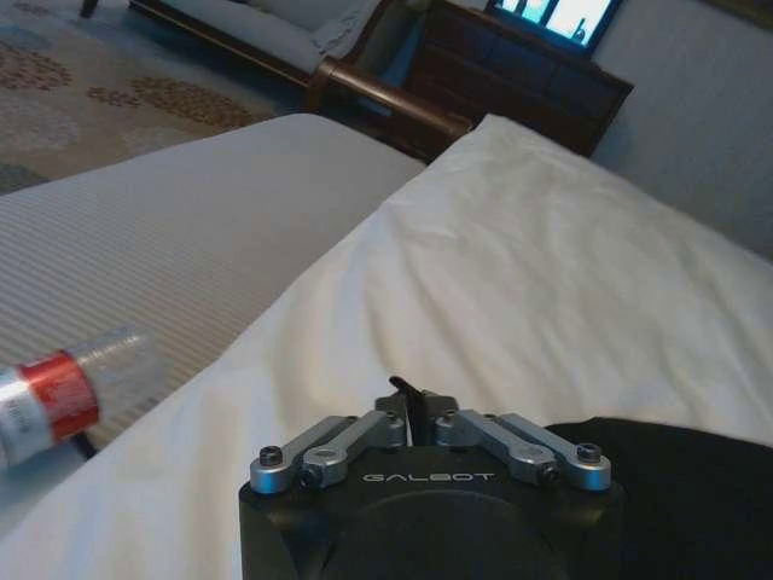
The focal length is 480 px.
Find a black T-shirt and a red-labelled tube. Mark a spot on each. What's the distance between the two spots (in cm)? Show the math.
Black T-shirt: pixel (689, 485), depth ≈ 30.7 cm
Red-labelled tube: pixel (60, 387), depth ≈ 32.4 cm
Difference in the image plane ≈ 42.4 cm
Depth difference = 32.4 − 30.7 = 1.7 cm
Straight-line distance = √(difference in the image plane² + depth difference²) = √(42.4² + 1.7²) = 42.4 cm
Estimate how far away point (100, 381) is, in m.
0.345
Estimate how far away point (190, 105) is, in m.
2.278
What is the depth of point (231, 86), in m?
2.730
